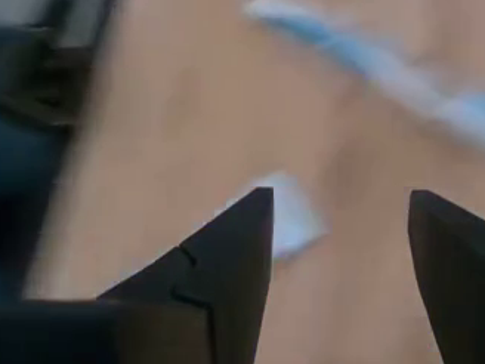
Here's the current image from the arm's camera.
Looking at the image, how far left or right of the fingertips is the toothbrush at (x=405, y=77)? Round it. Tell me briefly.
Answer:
For the toothbrush at (x=405, y=77): 4 cm right.
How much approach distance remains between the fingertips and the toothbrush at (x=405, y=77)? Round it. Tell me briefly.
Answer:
Looks like 12 cm.
